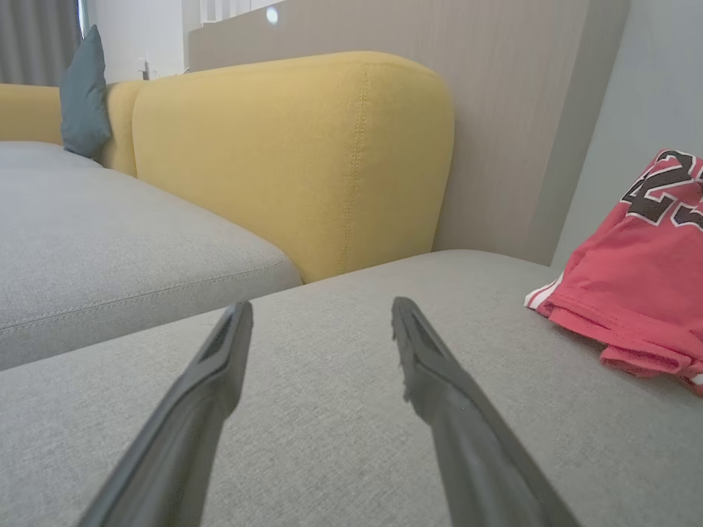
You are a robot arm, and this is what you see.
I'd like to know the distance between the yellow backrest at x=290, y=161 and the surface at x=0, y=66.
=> Straight line: 3245 millimeters.
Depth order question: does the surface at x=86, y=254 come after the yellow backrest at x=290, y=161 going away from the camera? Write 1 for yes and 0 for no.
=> 0
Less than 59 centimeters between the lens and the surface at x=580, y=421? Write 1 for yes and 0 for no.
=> 1
